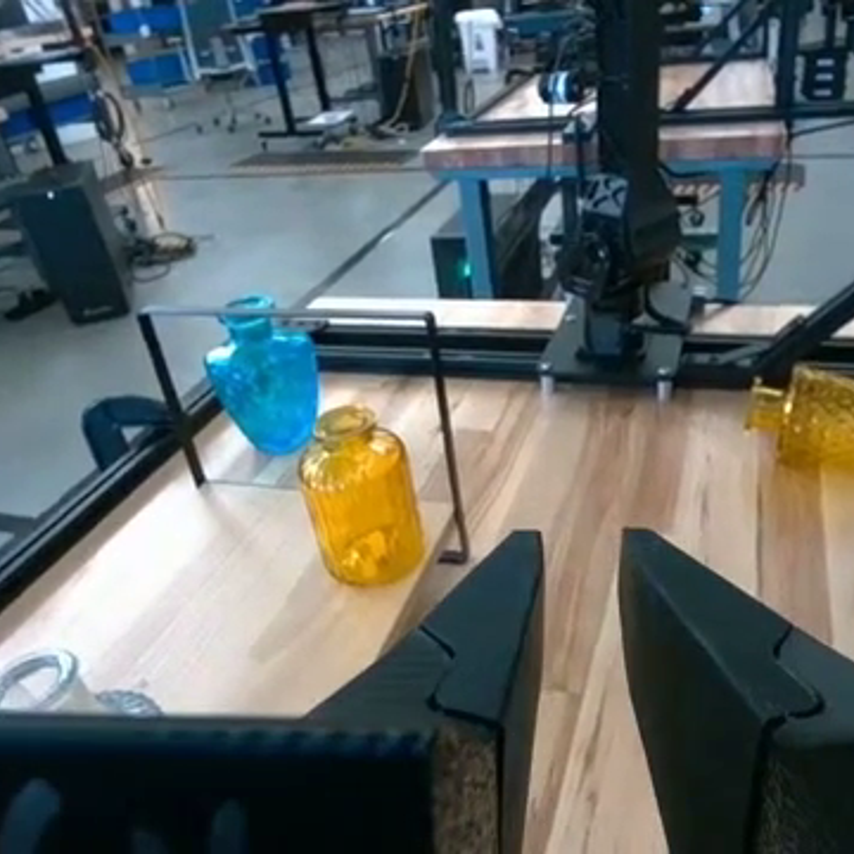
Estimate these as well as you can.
Q: Identify whether the yellow vase at (354,463) is left or right of the gripper in the image. Reply in plain English.
A: It's left for the yellow vase at (354,463).
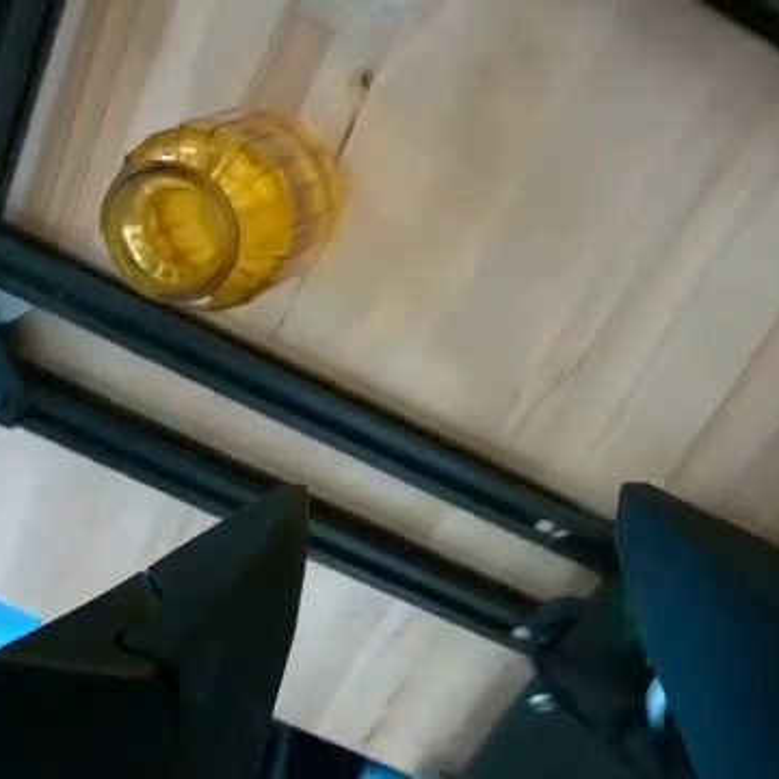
Q: Identify whether the yellow vase is left or right of the gripper in the image. Reply in plain English.
A: It's left for the yellow vase.
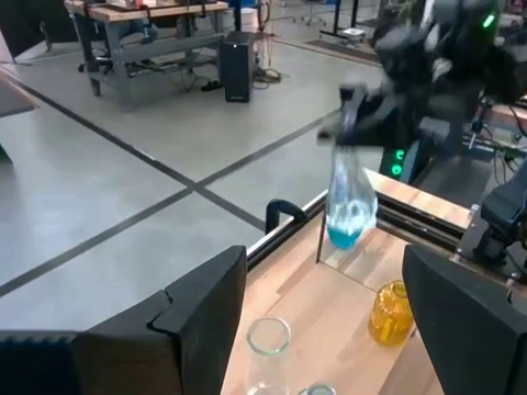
Q: Identify whether the yellow vase is left or right of the gripper in the image. Reply in plain English.
A: It's right for the yellow vase.
